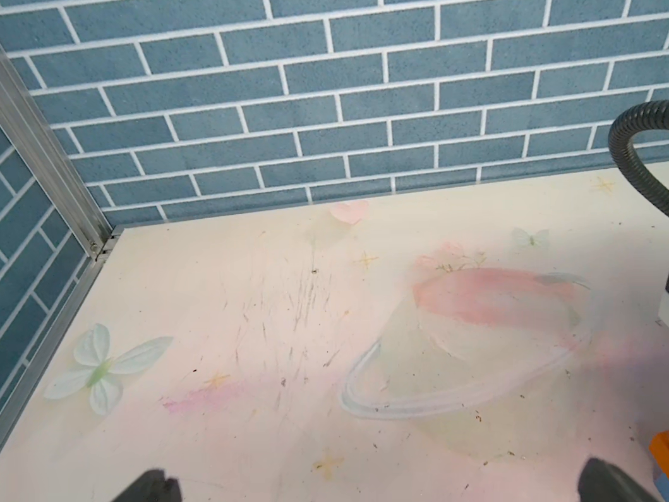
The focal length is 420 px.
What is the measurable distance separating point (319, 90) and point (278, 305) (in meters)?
0.24

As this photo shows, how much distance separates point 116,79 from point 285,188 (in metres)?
0.23

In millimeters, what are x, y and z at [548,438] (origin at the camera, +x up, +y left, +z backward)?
(-135, -166, -319)

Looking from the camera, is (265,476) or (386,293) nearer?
(265,476)

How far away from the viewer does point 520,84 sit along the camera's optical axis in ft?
1.61

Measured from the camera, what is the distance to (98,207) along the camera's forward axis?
0.63 meters

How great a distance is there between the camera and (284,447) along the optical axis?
1.172 feet

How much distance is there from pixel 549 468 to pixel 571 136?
0.40m

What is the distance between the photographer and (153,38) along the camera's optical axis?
0.48 meters

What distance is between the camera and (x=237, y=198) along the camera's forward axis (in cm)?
61.8

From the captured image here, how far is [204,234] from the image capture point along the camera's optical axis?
56.9 centimetres

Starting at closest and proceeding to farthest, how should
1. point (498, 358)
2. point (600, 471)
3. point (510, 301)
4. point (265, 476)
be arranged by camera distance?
point (600, 471)
point (265, 476)
point (498, 358)
point (510, 301)

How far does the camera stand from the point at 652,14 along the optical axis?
0.43 m

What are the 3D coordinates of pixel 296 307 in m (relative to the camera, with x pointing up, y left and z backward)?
(-0.055, 0.037, -0.457)

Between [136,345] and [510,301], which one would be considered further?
[136,345]

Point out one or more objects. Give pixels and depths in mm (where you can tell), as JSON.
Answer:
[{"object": "floral mat", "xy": [284, 325], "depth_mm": 444}, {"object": "blue brick-pattern wall", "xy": [376, 23], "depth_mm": 457}, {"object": "ribbed black cable", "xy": [623, 137]}, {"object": "blue brick", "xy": [668, 489], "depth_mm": 266}]

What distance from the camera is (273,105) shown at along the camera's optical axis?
52.5 cm

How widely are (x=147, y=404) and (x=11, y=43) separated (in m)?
0.40
